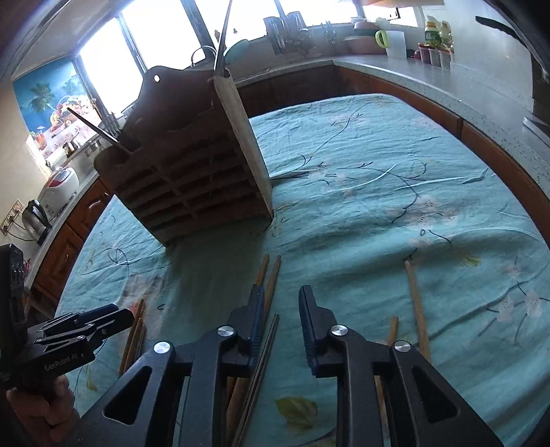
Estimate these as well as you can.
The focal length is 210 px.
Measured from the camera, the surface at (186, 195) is 17.6 cm away.
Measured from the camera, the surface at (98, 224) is 38.5 cm away.
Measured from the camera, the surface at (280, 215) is 20.1 cm away.
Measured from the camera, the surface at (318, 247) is 16.5 cm away.
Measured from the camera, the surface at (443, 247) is 12.6 cm away.
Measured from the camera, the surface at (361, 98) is 35.8 cm away.
